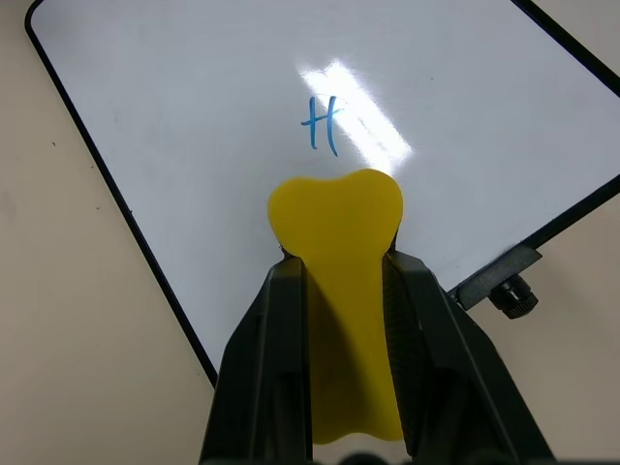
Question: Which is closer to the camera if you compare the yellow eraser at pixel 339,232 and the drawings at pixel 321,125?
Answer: The yellow eraser is closer to the camera.

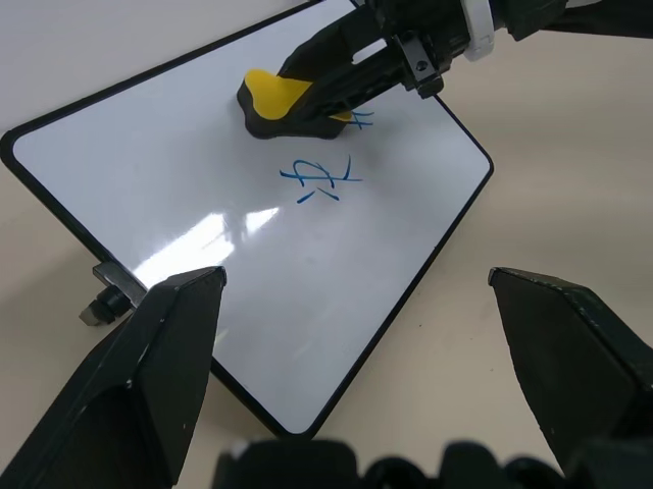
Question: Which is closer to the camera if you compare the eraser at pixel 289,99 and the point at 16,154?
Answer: The point at 16,154 is closer to the camera.

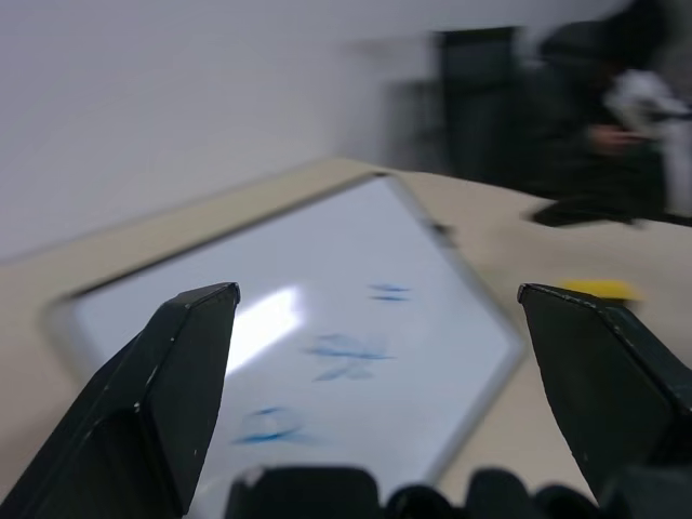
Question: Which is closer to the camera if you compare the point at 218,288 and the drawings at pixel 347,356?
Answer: The point at 218,288 is closer to the camera.

